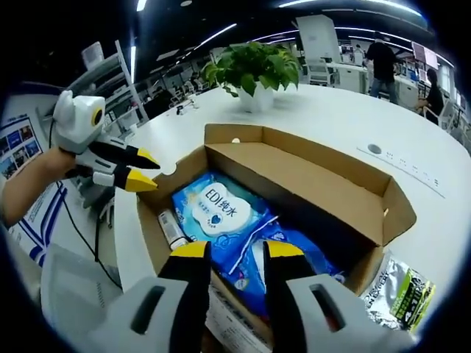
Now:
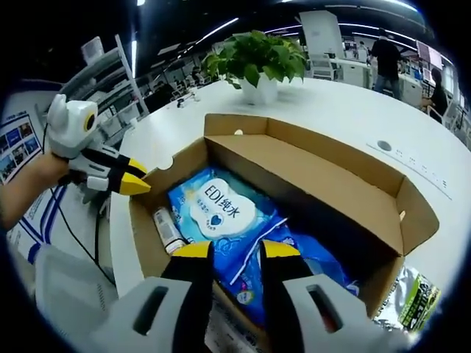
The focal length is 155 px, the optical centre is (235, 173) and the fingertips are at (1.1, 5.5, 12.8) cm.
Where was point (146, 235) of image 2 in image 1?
[153, 233]
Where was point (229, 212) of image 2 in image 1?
[227, 212]
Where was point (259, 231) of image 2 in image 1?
[253, 227]
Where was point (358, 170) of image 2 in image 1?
[346, 174]
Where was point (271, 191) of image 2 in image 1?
[265, 193]
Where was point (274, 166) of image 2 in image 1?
[268, 171]
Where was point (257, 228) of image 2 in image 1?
[252, 225]
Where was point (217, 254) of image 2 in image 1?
[217, 248]
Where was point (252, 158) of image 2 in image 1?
[247, 164]
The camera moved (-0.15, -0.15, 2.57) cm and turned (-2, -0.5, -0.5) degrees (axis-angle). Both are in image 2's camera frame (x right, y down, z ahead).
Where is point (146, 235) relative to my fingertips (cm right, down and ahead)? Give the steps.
Match in image 1: (153, 233)
Lens distortion: too large to triangulate
Depth by eye ≈ 15.7 cm
Right of the camera ≈ -11.1 cm
Down from the camera ≈ 7.6 cm
Offset = (right, down, depth) − fingertips = (-11.1, 7.6, 15.7) − (1.1, 5.5, 12.8) = (-12.2, 2.1, 2.9) cm
Is that point where the fingertips would close? no
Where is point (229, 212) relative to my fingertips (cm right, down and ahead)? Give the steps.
Match in image 1: (227, 212)
Lens distortion: small
Without the rotation = (227, 212) rotated by (2, 0.5, 0.5) degrees = (228, 206)
Disparity in y = 206 − 212 = -6 px, too small to triangulate
Depth by eye ≈ 18.8 cm
Right of the camera = (x − centre x) × depth / focal length = (229 − 235) × 18.8 / 155 = -0.7 cm
Down from the camera = (y − centre y) × depth / focal length = (212 − 173) × 18.8 / 155 = 4.7 cm
Offset = (right, down, depth) − fingertips = (-0.7, 4.7, 18.8) − (1.1, 5.5, 12.8) = (-1.8, -0.8, 6.0) cm
Is that point where the fingertips would close? no
